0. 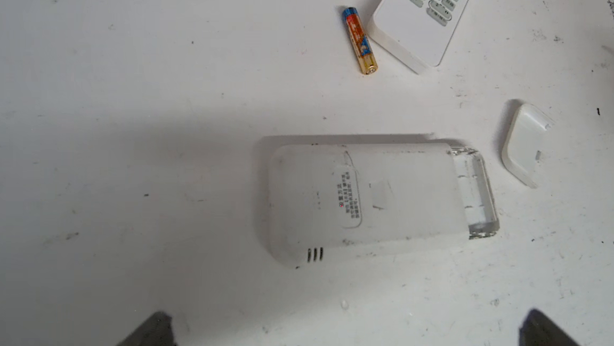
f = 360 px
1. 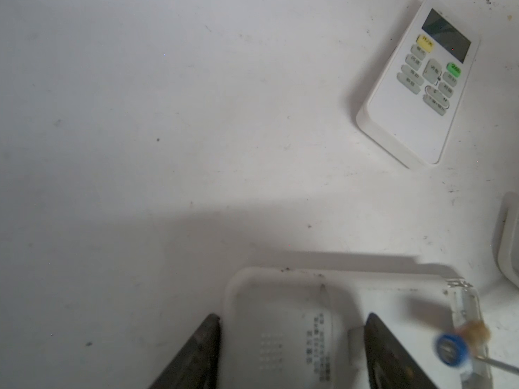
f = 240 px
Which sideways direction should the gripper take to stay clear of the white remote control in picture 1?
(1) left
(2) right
(1)
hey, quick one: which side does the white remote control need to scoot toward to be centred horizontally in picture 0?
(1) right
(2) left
(2)
